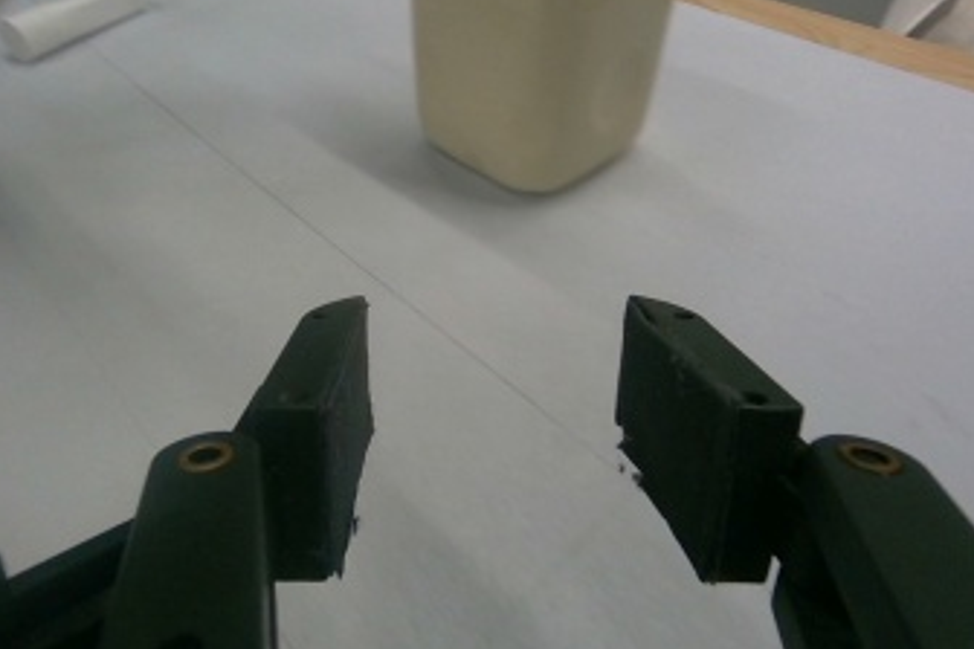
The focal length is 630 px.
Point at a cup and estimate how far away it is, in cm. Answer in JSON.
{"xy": [537, 65], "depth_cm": 21.1}
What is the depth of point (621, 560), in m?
0.158
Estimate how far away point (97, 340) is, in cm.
21.4
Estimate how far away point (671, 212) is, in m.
0.251
